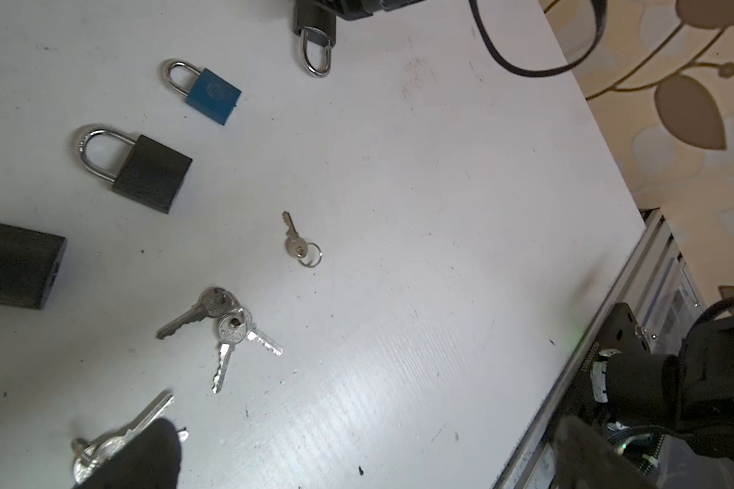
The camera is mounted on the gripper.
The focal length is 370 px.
In image terms, the vertical direction the small key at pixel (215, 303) must move to reach the black padlock at pixel (312, 19) is up.
Toward the blue padlock at pixel (211, 94), the small key must move in the image in this vertical direction: up.
the way the small key has to move sideways to be horizontally centred in the shot: right.
